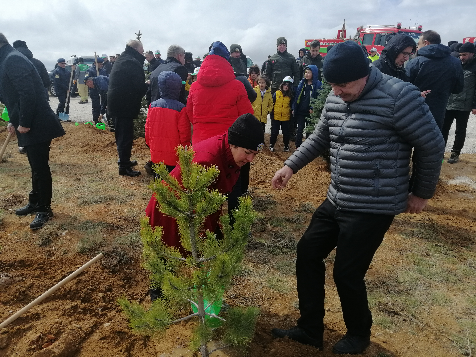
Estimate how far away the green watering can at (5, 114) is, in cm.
566.8
